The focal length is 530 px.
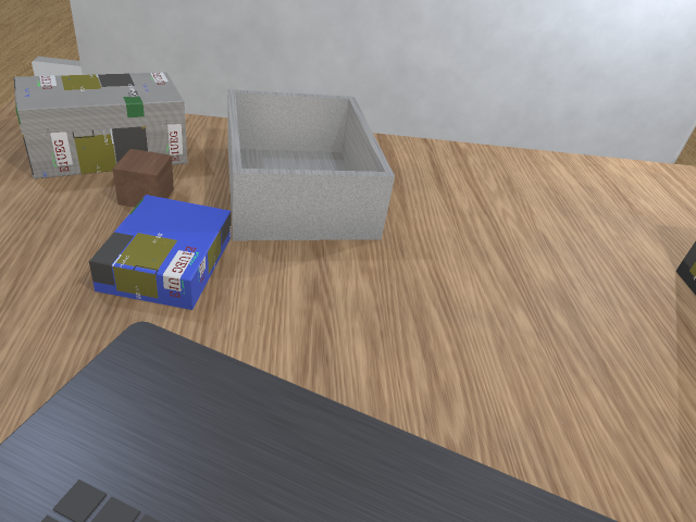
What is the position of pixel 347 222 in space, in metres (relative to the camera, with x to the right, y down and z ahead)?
(0.000, -0.032, 0.449)

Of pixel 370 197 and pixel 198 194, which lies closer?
pixel 370 197

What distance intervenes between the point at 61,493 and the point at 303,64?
2.294 feet

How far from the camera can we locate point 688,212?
23.17 inches

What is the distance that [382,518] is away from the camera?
10.31 inches

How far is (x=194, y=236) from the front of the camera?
389 millimetres

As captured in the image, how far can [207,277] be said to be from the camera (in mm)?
391

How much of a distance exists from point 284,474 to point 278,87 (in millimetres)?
682

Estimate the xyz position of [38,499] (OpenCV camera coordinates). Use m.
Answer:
(-0.143, 0.110, 0.247)

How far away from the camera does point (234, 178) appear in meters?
0.40

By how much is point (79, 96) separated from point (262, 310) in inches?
10.25

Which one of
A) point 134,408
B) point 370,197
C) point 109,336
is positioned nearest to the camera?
point 134,408

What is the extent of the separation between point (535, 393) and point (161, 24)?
2.334 feet

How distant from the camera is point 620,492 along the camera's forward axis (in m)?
0.30

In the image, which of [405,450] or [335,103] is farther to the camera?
[335,103]

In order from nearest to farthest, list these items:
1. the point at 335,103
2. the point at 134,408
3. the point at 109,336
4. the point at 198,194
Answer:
the point at 134,408, the point at 109,336, the point at 198,194, the point at 335,103

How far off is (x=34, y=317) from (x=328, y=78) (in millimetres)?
605

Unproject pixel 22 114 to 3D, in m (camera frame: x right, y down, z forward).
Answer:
(-0.263, -0.118, 0.432)

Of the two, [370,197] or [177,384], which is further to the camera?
[370,197]

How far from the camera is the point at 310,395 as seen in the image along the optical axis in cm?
31.3

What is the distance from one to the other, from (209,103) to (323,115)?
36.6 cm

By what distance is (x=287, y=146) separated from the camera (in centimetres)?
56.4

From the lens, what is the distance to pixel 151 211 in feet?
1.33
